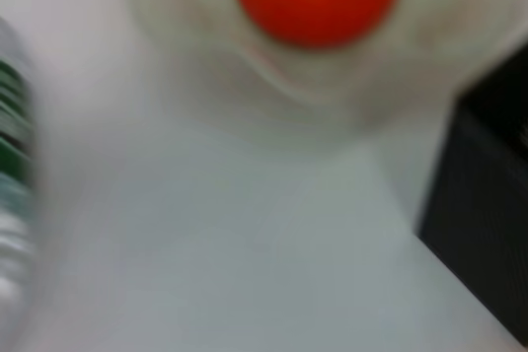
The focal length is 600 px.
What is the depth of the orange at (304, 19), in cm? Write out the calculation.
Physical size ~ 6.6 cm
Endpoints: (252, 19), (382, 19)
Size in pixels = 382 - 252 = 130 px
Depth = focal length * physical size / size in pixels = 600 * 6.6 / 130 = 30.5 cm
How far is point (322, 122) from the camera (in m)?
0.32
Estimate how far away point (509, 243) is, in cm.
21.6
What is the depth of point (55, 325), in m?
0.28
